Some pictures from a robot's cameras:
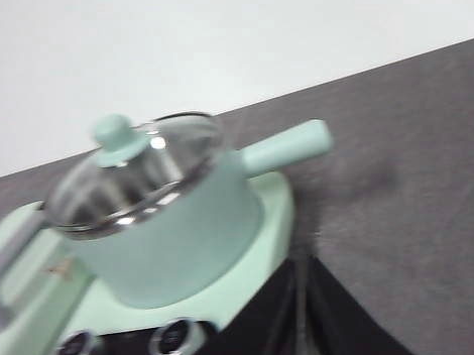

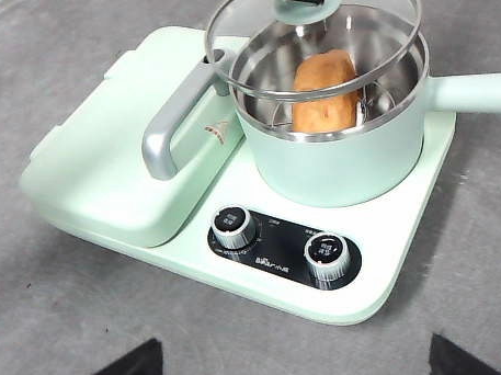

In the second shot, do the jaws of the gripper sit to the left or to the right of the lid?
left
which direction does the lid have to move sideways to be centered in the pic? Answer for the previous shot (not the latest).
right
